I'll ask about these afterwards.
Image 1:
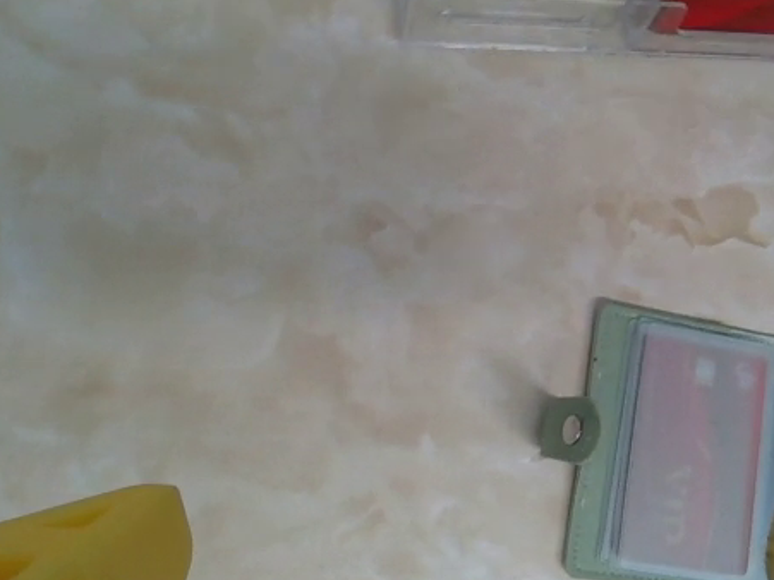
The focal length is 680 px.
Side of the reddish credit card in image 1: right.
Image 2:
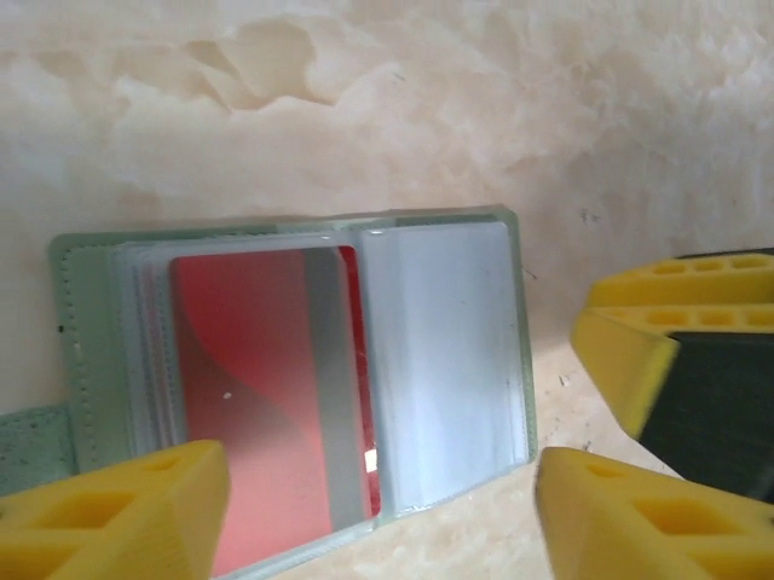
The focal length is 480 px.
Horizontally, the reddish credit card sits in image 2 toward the left.
